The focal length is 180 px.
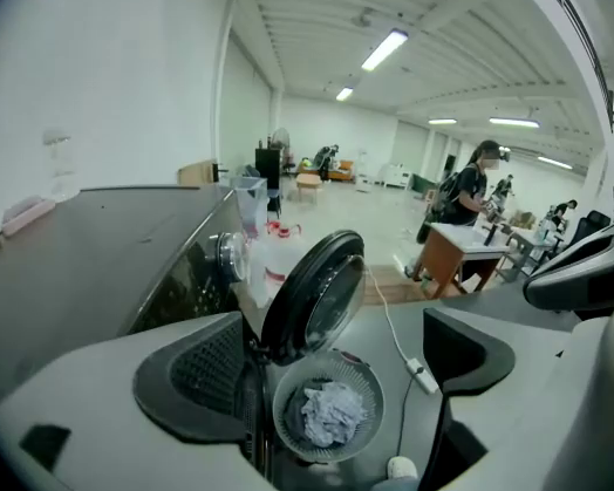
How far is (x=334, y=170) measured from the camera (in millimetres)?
5418

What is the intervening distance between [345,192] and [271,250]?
4.151 metres

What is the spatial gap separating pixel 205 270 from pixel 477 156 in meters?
1.850

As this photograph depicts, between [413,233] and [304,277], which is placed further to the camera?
[413,233]

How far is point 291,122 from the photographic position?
4709mm

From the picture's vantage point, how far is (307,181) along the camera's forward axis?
3.482 m

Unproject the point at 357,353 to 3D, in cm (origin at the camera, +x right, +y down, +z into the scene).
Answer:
(24.8, 56.6, 83.1)

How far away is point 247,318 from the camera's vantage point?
1.068 ft

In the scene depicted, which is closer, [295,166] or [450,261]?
[450,261]

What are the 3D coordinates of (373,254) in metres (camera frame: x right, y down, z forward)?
(0.838, 0.130, 2.153)

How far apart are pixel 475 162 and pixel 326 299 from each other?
1670 millimetres

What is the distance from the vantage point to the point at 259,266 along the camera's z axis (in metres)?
0.979

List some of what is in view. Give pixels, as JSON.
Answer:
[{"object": "crumpled pale grey clothes", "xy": [331, 410]}, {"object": "round white mesh plastic basket", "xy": [285, 390]}]

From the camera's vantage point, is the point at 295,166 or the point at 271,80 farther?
the point at 295,166

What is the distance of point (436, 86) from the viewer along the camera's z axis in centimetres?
211.6

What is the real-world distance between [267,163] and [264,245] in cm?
211.6

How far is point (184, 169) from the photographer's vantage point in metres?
1.149

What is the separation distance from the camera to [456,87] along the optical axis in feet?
5.990
